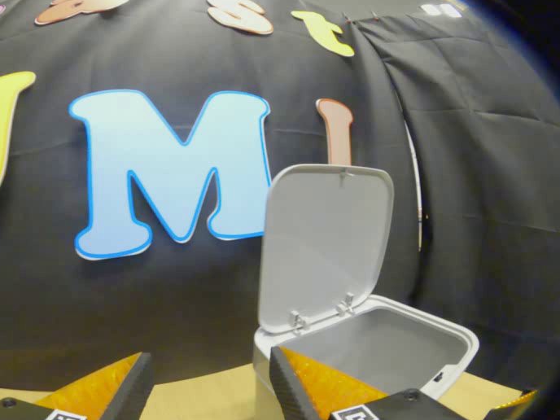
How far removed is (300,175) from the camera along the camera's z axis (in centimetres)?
24.9

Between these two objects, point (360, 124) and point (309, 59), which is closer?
point (309, 59)

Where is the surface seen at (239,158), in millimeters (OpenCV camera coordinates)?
(-73, -113, 486)

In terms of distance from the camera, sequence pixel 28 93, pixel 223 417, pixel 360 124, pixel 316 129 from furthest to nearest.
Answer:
1. pixel 360 124
2. pixel 316 129
3. pixel 223 417
4. pixel 28 93

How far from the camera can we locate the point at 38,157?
0.910 feet

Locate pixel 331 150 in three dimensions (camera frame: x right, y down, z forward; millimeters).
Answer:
(135, -168, 631)

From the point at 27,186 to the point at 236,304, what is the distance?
471 millimetres

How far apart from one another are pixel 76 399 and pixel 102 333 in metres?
0.406

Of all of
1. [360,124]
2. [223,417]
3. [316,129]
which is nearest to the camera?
[223,417]

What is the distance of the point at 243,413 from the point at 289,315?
322 millimetres

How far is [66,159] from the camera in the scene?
1.010 feet

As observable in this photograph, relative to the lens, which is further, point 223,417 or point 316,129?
point 316,129

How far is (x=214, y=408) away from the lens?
0.359 metres

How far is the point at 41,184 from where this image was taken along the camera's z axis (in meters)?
0.283

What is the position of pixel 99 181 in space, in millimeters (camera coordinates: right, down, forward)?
(-279, -62, 339)

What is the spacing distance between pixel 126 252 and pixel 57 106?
1.072 feet

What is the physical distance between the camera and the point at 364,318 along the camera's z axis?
314 millimetres

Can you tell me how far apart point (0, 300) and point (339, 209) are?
560mm

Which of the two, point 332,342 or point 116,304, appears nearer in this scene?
point 332,342

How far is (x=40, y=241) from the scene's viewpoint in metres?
0.280

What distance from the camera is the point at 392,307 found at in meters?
0.303

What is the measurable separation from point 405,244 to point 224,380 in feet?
2.201

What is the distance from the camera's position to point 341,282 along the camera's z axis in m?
0.309
